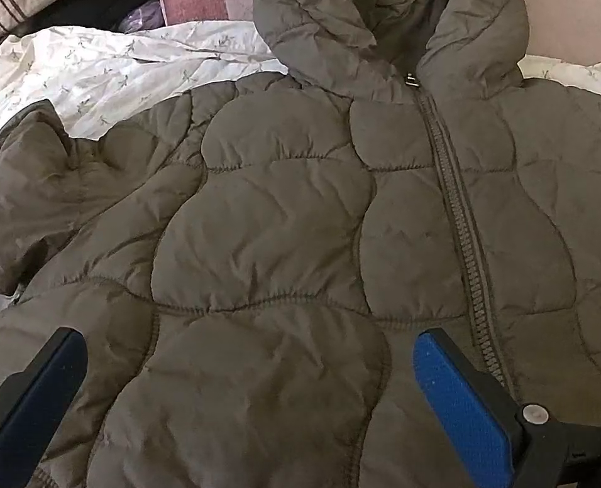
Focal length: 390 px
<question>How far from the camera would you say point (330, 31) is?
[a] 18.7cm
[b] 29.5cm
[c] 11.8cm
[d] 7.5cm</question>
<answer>b</answer>
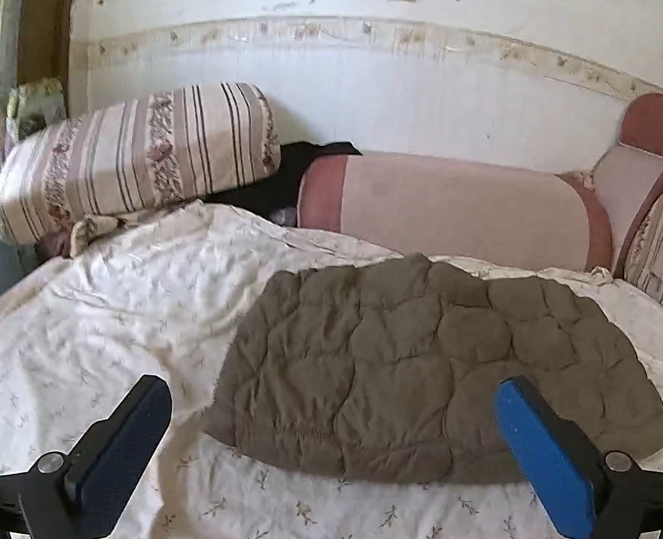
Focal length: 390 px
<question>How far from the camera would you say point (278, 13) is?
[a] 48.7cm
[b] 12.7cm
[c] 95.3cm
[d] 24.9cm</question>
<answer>c</answer>
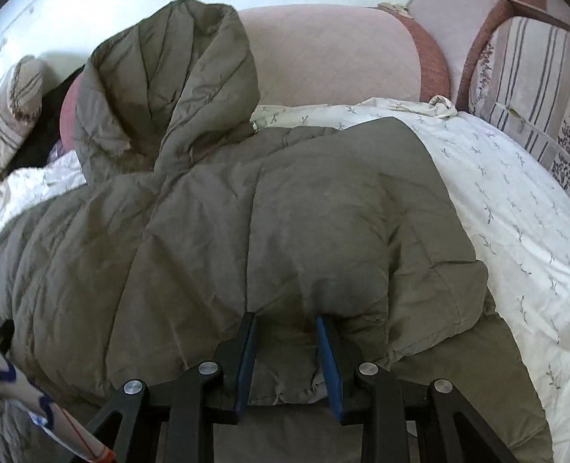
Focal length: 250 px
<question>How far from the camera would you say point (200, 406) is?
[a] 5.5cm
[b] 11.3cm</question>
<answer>a</answer>
